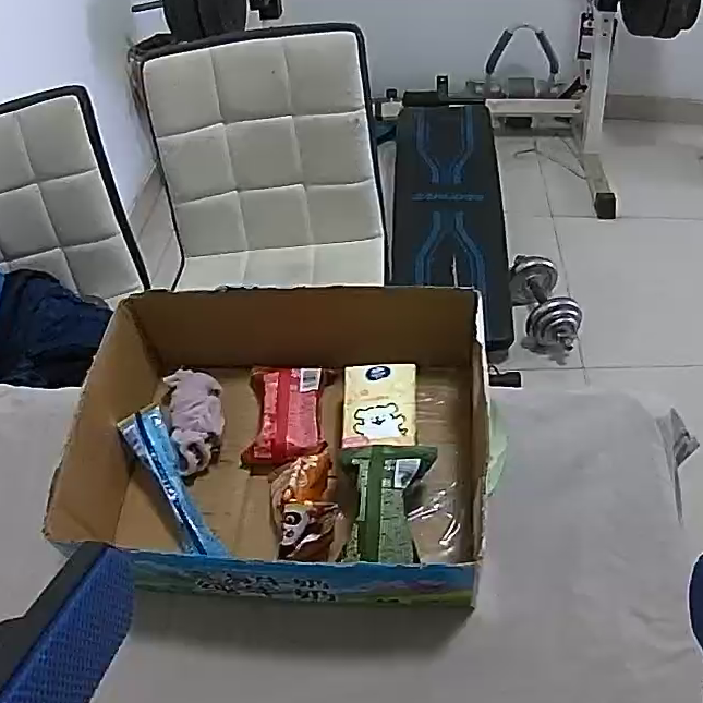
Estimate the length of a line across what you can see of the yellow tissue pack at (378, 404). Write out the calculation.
Real size ≈ 5.7 cm
Edge pixels: (343, 404), (415, 404)
Size in the image = 415 - 343 = 72 px
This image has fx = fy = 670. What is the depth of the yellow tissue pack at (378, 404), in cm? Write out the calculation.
Depth = focal length * real size / size in the image = 670 * 5.7 / 72 = 53.0 cm
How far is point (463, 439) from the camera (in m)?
0.559
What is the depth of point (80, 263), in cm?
107.6
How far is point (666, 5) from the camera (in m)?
1.431
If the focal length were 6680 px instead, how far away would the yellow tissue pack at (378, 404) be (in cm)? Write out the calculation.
Depth = focal length * real size / size in the image = 6680 * 5.7 / 72 = 528.8 cm
